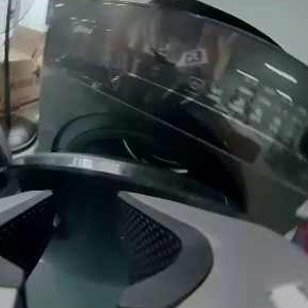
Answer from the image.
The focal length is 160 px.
(1) Is pixel <84, 149> or is pixel <159, 121> the farther one from the camera?
Solution: Pixel <84, 149>
(2) How far away from the viewer does pixel <160, 74> sit?
Solution: 19.0 centimeters
(3) Do you think pixel <180, 42> or pixel <22, 132> is closer to the camera?
Solution: Pixel <180, 42>
